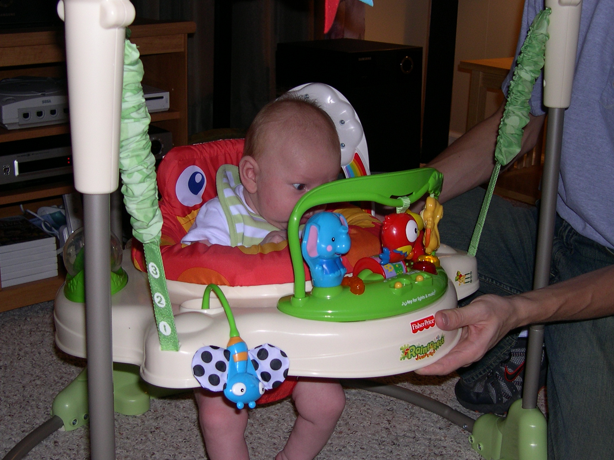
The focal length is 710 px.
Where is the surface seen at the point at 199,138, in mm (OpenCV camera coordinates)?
(-295, -251, 1955)

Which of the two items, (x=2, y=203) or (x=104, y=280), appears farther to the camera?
(x=2, y=203)

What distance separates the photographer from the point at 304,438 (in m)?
1.11

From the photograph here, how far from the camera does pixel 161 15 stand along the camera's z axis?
2406 millimetres

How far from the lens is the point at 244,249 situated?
38.1 inches

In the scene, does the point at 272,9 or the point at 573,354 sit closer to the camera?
the point at 573,354

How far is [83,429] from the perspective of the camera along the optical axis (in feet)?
4.37

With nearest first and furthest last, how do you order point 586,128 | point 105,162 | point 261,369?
point 105,162
point 261,369
point 586,128

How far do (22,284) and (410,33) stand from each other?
6.96 feet

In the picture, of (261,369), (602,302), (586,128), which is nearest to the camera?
(261,369)

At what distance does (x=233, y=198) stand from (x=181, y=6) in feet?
5.09

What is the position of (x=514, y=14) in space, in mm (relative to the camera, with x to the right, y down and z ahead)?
(819, -849, 2812)

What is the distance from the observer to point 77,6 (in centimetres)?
60

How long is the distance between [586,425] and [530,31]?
1.90 feet

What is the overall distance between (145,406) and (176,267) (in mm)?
575

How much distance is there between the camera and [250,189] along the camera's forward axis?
109 cm

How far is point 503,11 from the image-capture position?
2.87 m

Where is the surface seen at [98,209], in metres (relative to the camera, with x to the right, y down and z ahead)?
(-0.19, -0.02, 0.66)

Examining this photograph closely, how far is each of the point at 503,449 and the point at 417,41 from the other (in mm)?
2324

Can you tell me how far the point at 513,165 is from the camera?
247 cm

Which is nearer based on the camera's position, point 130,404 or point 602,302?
point 602,302

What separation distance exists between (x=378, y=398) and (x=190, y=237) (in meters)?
0.63

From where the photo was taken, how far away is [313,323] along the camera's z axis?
816 millimetres
